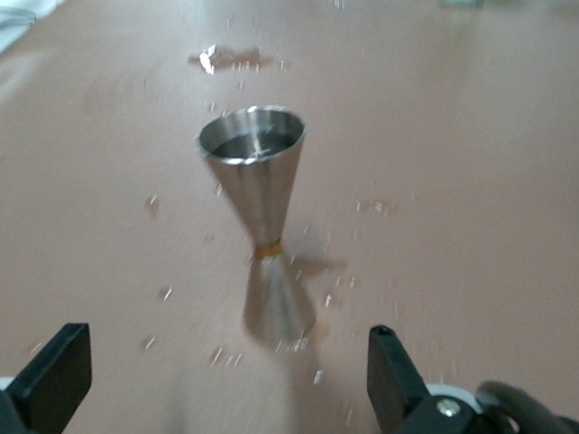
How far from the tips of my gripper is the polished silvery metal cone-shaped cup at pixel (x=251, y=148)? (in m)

0.093

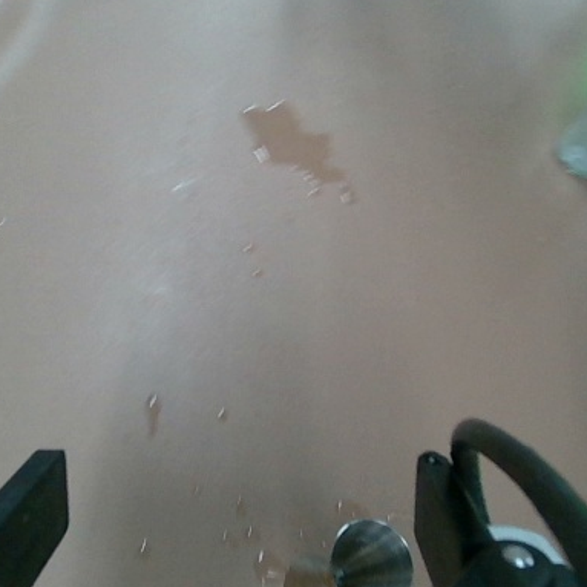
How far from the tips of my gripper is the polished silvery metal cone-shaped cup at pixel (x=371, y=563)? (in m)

0.208

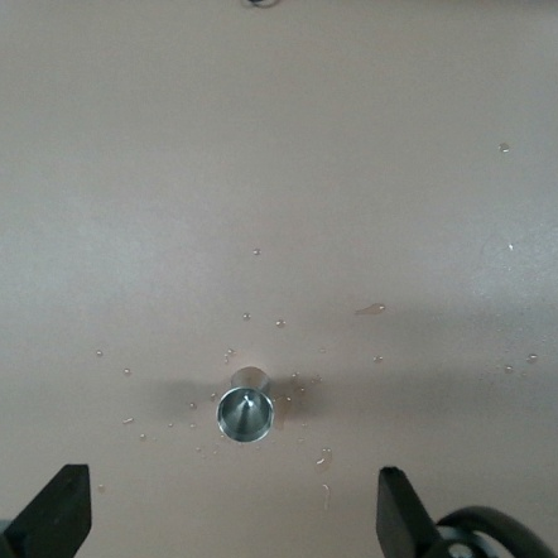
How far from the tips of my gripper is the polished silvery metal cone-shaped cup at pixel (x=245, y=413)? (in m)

0.253

